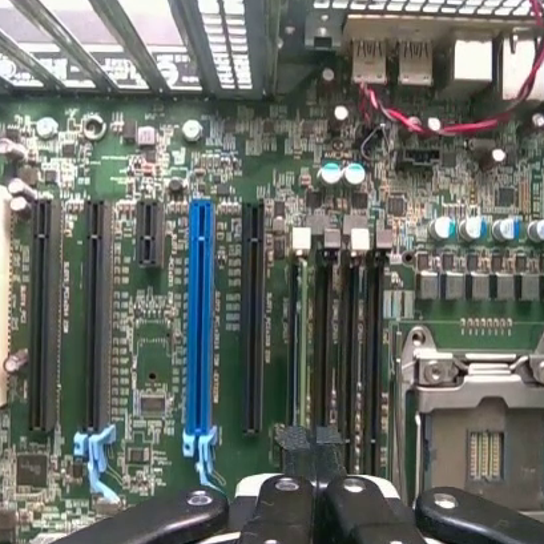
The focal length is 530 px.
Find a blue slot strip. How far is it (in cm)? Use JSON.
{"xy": [200, 432], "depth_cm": 20.2}
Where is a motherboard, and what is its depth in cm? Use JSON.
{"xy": [200, 279], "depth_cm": 20.5}
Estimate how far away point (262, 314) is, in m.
0.211
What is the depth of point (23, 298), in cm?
21.1
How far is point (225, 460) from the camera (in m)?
0.213
